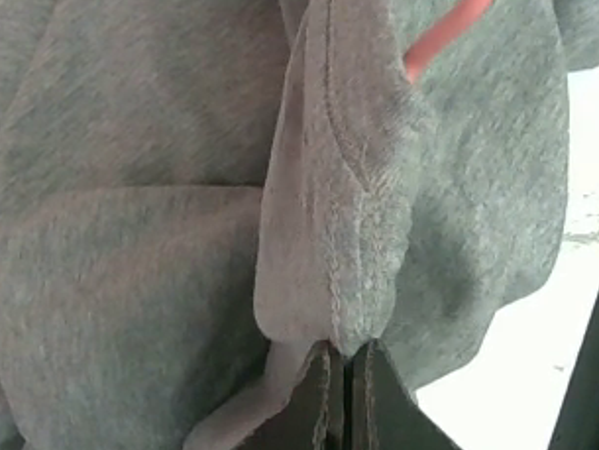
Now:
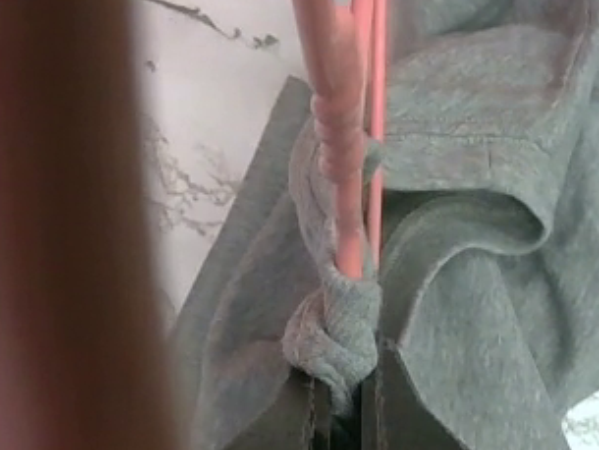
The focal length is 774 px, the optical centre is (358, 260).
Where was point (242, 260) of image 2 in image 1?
[13, 101]
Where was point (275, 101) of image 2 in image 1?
out of view
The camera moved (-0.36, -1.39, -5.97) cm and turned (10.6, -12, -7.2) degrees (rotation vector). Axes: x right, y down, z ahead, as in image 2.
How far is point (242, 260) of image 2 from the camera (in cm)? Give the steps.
Same point in image 1: (13, 101)
Lens distortion: small
Corrected for the turn = (13, 101) rotated by (-10.6, 12, 7.2) degrees = (210, 223)
Shift in y = 223 - 260 = -37 px
Pixels from centre = 223 - 260 = -37 px
Depth = (focal length * move down - pixels from centre * move ahead) / shift = (774 * (-1.39) - (-37) * (-5.97)) / (-37) = (-1075.86 - 220.89) / (-37) = -1296.75 / (-37) = 35.0 cm
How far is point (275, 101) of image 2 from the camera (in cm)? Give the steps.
Same point in image 1: out of view, so can't triangulate
Depth by eye: about 36.4 cm
